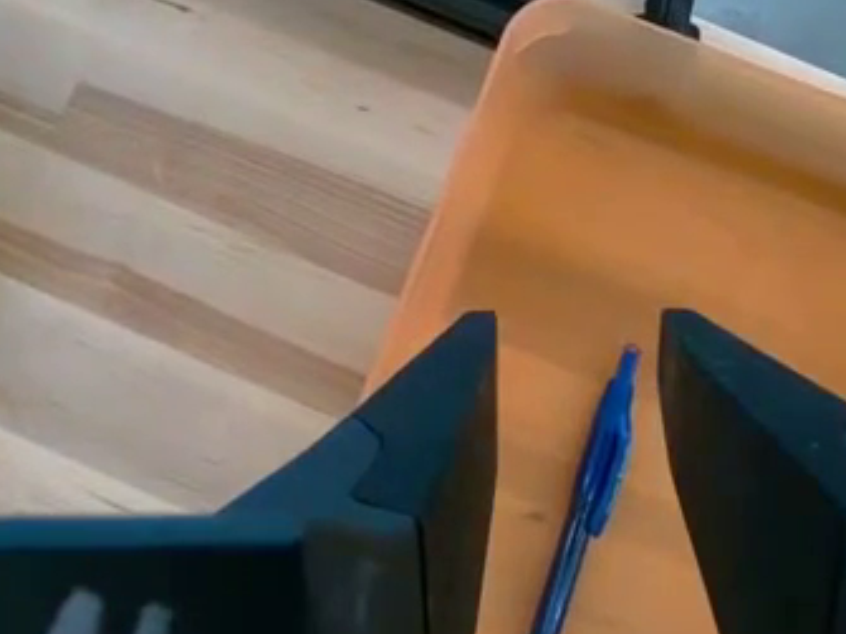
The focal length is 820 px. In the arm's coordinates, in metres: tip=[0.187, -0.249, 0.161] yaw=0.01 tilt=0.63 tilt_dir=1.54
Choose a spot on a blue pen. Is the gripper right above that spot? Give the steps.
Blue pen: at (589, 481)
Where the gripper would land: (525, 397)
Gap right in the image ≈ 0.021 m
Gap up in the image ≈ -0.026 m
Image right, in the arm's axes = (cos(yaw), sin(yaw)) = (cos(0.01), sin(0.01)) = (1.000, 0.010)
Image up, in the arm's axes = (-sin(yaw), cos(yaw)) = (-0.010, 1.000)
Move = gap right × image right + gap up × image up = 0.021 × (1.000, 0.010) + (-0.026) × (-0.010, 1.000) = (0.021, -0.026) m
Target = tip + move = (0.187, -0.249) + (0.021, -0.026) = (0.208, -0.275) m
Distance to move = √(0.021² + (-0.026)²) = 0.033 m
Lined up (within 0.02 m)? 0.033 ≥ 0.02, so no
